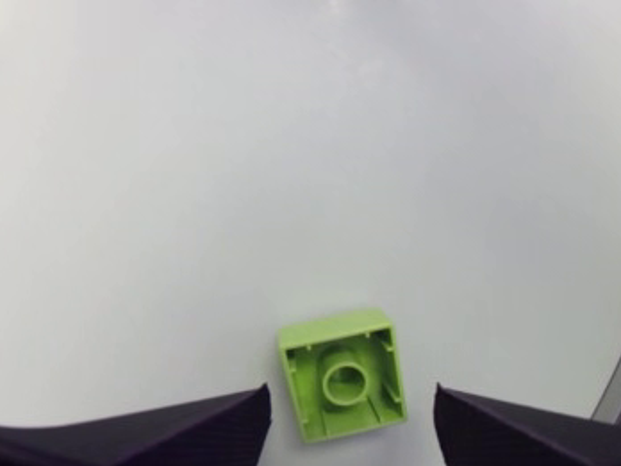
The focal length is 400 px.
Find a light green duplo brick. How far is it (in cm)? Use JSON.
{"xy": [338, 349], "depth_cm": 11.7}
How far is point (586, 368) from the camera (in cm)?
15.1
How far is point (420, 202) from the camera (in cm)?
12.7
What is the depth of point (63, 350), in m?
0.116
